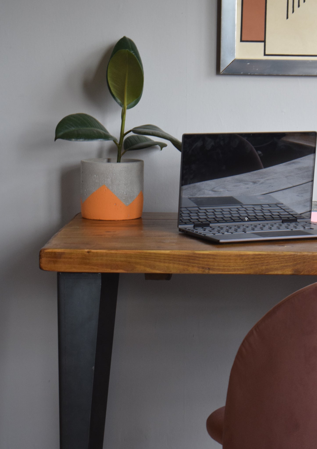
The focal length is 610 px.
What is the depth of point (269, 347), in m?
0.899
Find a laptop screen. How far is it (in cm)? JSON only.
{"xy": [248, 170], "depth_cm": 135.5}
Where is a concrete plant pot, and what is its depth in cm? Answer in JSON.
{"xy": [111, 189], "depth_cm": 142.2}
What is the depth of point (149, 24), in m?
1.572
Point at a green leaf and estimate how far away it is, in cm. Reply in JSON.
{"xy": [126, 73], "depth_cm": 141.2}
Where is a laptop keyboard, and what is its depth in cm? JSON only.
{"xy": [251, 227], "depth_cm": 131.4}
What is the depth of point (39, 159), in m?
1.616
